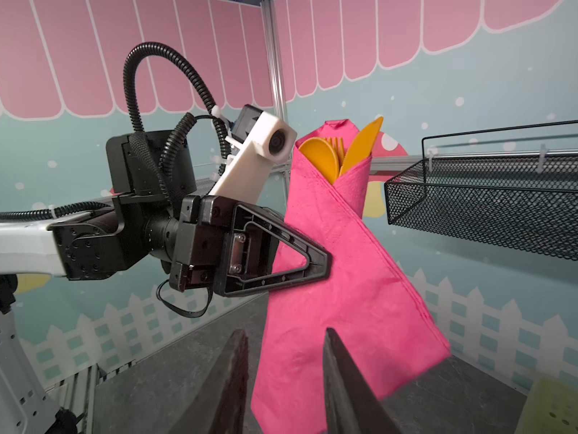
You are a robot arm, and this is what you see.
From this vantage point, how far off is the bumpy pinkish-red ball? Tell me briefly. I don't see any bumpy pinkish-red ball in this image.
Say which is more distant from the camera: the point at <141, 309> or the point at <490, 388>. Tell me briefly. The farther one is the point at <141, 309>.
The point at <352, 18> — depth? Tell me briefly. It's about 24.2 inches away.
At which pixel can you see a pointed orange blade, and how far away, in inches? <362, 145>, 6.1 inches
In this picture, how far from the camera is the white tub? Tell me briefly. This image doesn't seem to have a white tub in it.
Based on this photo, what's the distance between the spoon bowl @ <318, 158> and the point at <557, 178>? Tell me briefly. Around 18.2 inches, point to point.
